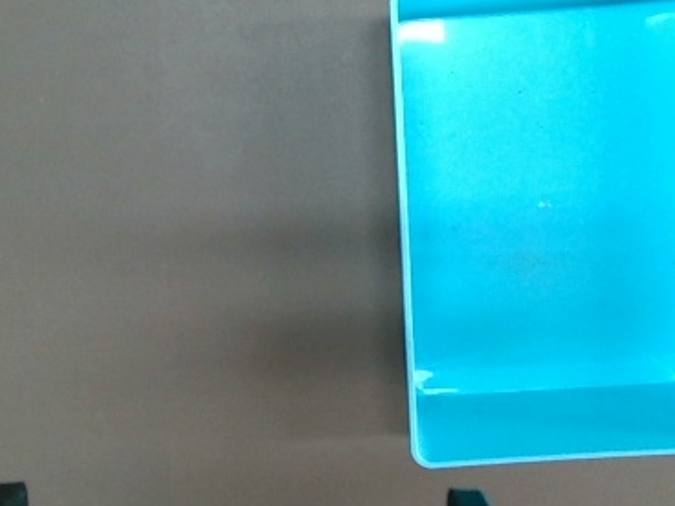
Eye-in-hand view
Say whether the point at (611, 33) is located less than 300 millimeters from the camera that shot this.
no

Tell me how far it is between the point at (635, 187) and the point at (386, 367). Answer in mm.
237 millimeters

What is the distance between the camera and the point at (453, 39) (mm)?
531 millimeters

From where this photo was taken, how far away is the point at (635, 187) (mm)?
555 millimeters

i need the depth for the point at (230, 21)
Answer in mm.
527 millimeters

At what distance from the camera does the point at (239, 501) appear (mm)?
600 millimeters

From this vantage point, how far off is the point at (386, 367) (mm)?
580 millimeters

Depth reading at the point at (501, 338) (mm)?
576 millimeters

